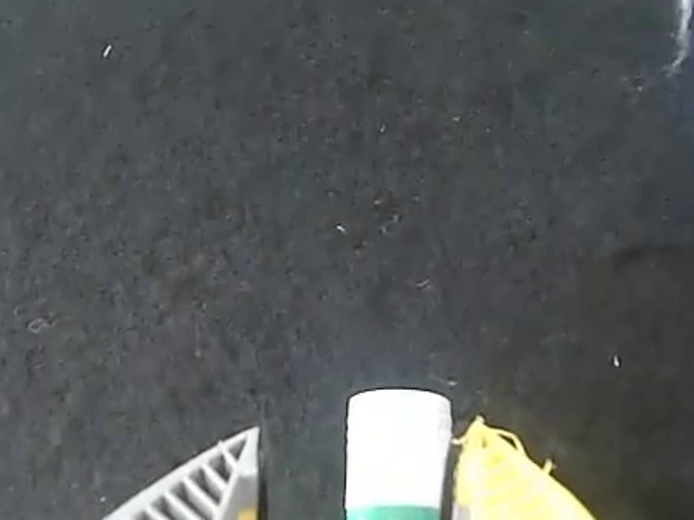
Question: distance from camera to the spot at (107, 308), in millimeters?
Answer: It's about 201 millimeters away.

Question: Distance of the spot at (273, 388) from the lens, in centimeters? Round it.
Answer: The spot at (273, 388) sits about 18 centimeters away.

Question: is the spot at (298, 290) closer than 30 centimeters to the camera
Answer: yes

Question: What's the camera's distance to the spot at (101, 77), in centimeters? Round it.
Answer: Roughly 23 centimeters from the viewpoint.

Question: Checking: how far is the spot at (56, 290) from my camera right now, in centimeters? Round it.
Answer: The depth is 21 centimeters.

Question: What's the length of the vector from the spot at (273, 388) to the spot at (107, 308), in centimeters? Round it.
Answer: Best guess: 5 centimeters.

